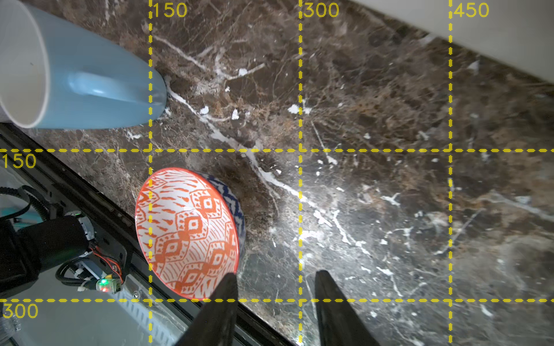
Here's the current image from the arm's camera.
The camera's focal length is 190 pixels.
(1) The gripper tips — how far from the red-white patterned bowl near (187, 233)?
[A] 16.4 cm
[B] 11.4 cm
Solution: A
